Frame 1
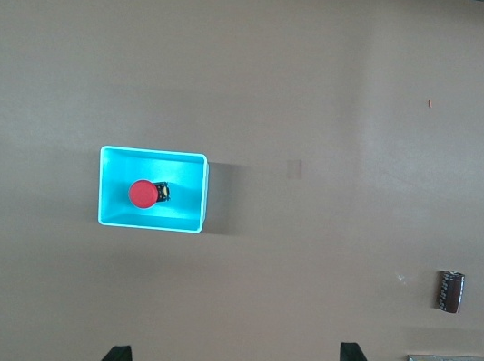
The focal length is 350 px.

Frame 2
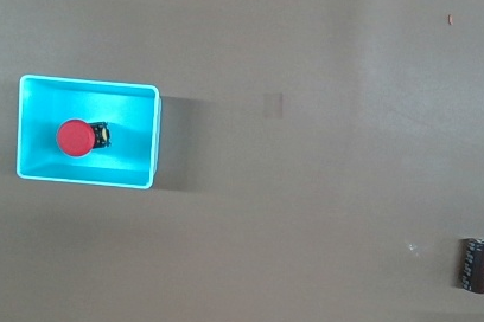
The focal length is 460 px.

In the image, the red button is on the left.
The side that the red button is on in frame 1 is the left.
